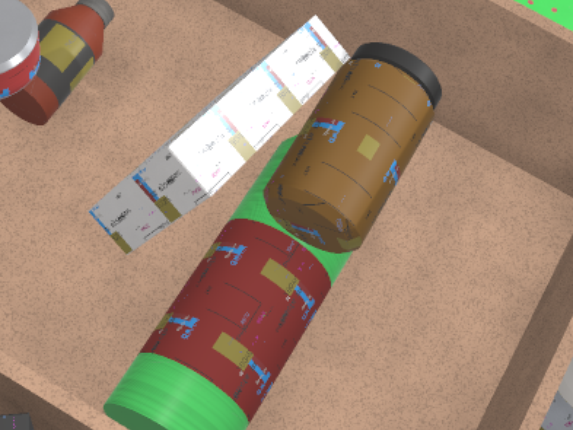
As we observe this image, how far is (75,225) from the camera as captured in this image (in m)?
0.84

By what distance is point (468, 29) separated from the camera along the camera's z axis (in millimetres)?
809

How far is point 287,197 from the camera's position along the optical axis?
709 mm

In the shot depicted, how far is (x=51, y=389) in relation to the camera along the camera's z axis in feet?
2.04

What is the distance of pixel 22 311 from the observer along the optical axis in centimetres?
81.1

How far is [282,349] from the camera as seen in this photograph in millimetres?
753

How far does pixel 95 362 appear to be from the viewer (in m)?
0.80

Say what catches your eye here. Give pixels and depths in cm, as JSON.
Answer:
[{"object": "bottle", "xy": [63, 57], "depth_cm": 84.9}]
